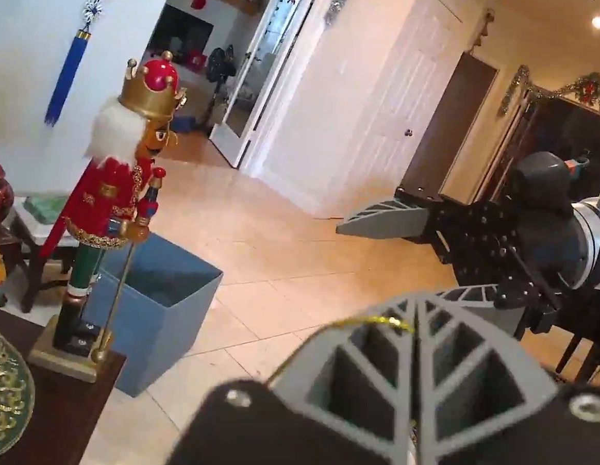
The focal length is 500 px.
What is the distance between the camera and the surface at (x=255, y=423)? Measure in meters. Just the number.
0.08
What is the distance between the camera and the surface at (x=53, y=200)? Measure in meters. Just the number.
1.80
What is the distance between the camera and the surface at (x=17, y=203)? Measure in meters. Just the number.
1.72
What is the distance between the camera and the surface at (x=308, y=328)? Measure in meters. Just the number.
2.47
